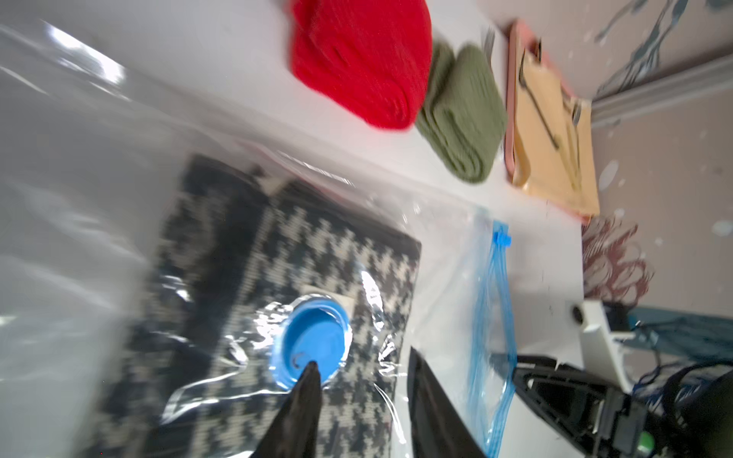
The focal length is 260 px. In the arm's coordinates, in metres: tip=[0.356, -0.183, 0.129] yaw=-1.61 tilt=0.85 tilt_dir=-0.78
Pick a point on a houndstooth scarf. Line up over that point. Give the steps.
Houndstooth scarf: at (317, 245)
Where the gripper would land: (291, 327)
Offset right in the picture: about 0.014 m
Offset up in the picture: about 0.046 m
Picture right, in the arm's axes = (cos(yaw), sin(yaw)) = (cos(-1.61), sin(-1.61)) = (-0.039, -0.999)
Picture up, in the arm's axes = (-sin(yaw), cos(yaw)) = (0.999, -0.039)
Move = offset right * picture right + offset up * picture up = 0.014 * (-0.039, -0.999) + 0.046 * (0.999, -0.039) = (0.045, -0.016) m
New position = tip + move = (0.356, -0.183) + (0.045, -0.016) = (0.401, -0.199) m
Distance to move = sqrt(0.045^2 + (-0.016)^2) = 0.048 m
Lined up already (within 0.02 m)? 0.048 >= 0.02, so no
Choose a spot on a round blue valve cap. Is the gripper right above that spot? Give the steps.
Round blue valve cap: at (313, 341)
Where the gripper would land: (291, 327)
Offset right in the picture: about 0.013 m
Offset up in the picture: about -0.009 m
Picture right, in the arm's axes = (cos(yaw), sin(yaw)) = (cos(-1.61), sin(-1.61)) = (-0.039, -0.999)
Picture up, in the arm's axes = (-sin(yaw), cos(yaw)) = (0.999, -0.039)
Move = offset right * picture right + offset up * picture up = 0.013 * (-0.039, -0.999) + (-0.009) * (0.999, -0.039) = (-0.009, -0.013) m
New position = tip + move = (0.356, -0.183) + (-0.009, -0.013) = (0.347, -0.196) m
Distance to move = sqrt((-0.009)^2 + (-0.013)^2) = 0.016 m
Lined up (within 0.02 m)? 0.016 < 0.02, so yes
